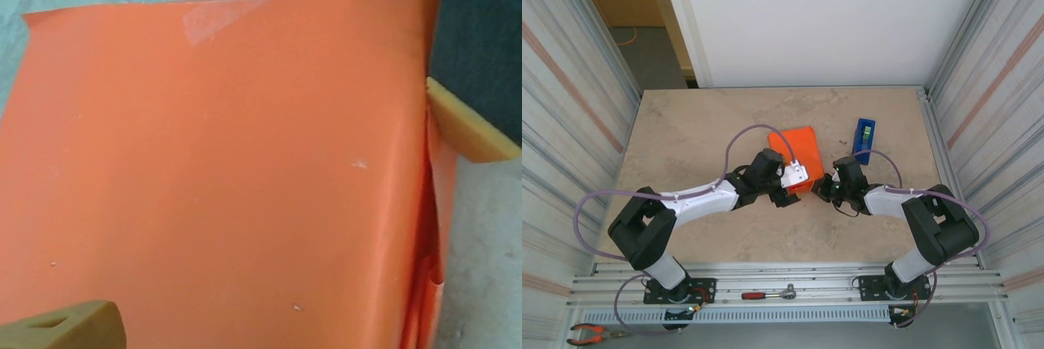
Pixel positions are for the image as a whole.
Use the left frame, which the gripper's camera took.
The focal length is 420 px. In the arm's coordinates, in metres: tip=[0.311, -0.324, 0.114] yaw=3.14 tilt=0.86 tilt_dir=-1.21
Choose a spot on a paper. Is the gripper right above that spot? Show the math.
Paper: at (222, 195)
Going straight down, the gripper lands at: (363, 312)
Offset right in the picture ≈ -0.048 m
Offset up in the picture ≈ 0.037 m
Picture right, in the arm's axes = (cos(yaw), sin(yaw)) = (cos(3.14), sin(3.14)) = (-1.000, 0.002)
Picture up, in the arm's axes = (-sin(yaw), cos(yaw)) = (-0.002, -1.000)
Move = offset right × picture right + offset up × picture up = -0.048 × (-1.000, 0.002) + 0.037 × (-0.002, -1.000) = (0.048, -0.037) m
Target = tip + move = (0.311, -0.324) + (0.048, -0.037) = (0.359, -0.361) m
Distance to move = √(0.048² + (-0.037)²) = 0.061 m
Lined up (within 0.02 m)? 0.061 ≥ 0.02, so no
